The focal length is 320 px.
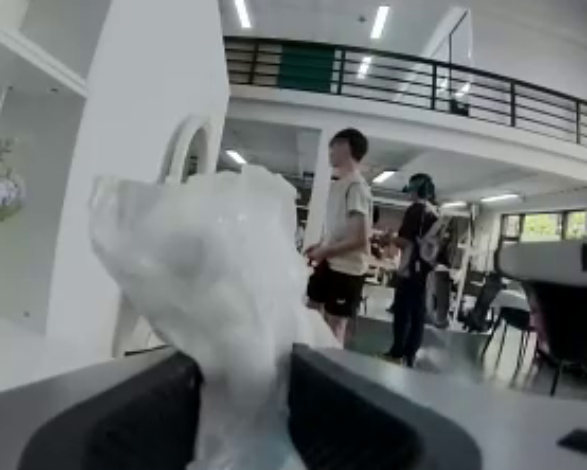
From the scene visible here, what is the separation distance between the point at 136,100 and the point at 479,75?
16.042 feet

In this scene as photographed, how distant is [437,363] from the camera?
124.80 inches

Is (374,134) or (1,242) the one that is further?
(374,134)

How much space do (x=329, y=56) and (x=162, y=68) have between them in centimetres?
355.7

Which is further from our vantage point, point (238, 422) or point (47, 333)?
point (47, 333)

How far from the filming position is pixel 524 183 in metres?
5.095

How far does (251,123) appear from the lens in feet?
14.257

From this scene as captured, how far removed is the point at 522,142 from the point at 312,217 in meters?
3.176

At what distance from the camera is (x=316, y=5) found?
4585mm

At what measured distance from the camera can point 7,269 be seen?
0.513 m

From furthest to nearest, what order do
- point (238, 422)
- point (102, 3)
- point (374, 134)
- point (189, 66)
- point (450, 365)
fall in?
point (374, 134)
point (450, 365)
point (189, 66)
point (102, 3)
point (238, 422)

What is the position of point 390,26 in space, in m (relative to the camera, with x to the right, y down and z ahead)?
(1.830, -3.586, 4.883)

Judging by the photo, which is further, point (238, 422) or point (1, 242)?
point (1, 242)

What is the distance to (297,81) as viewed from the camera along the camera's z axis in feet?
13.451

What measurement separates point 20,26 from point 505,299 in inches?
166.40

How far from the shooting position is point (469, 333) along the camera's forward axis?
4343mm

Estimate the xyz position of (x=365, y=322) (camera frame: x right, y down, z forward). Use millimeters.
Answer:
(951, 1155, 4201)

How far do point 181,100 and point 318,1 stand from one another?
4.477 m

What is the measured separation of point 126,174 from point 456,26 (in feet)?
19.315

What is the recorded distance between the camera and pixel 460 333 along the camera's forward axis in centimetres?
432.1

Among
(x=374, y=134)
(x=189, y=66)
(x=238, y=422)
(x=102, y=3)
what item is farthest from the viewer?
(x=374, y=134)

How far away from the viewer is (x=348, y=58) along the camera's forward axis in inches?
160.95

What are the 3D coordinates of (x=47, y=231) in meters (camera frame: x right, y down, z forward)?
(-0.481, 0.006, 0.518)
